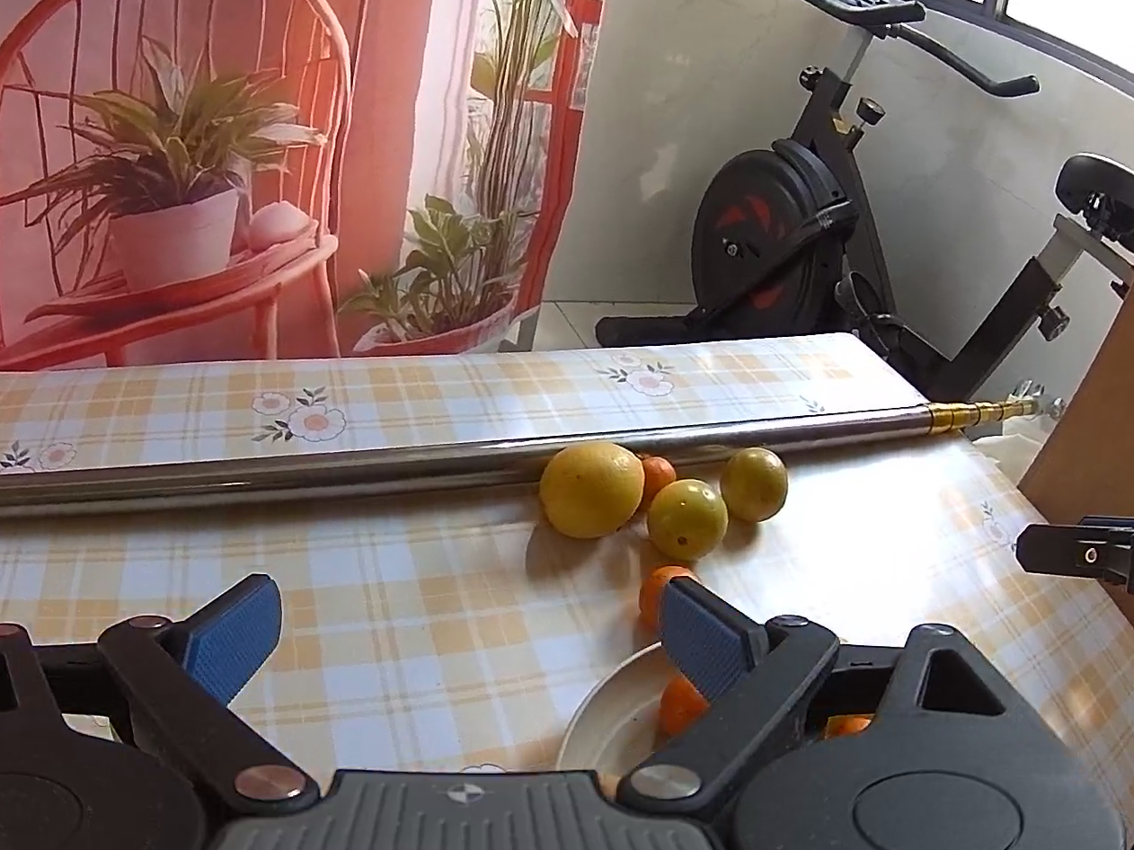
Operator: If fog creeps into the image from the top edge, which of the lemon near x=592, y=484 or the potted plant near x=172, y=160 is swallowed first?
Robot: the potted plant
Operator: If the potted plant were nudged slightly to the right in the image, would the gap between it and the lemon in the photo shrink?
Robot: yes
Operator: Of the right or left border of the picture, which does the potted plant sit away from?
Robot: right
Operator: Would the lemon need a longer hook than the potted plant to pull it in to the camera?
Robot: no
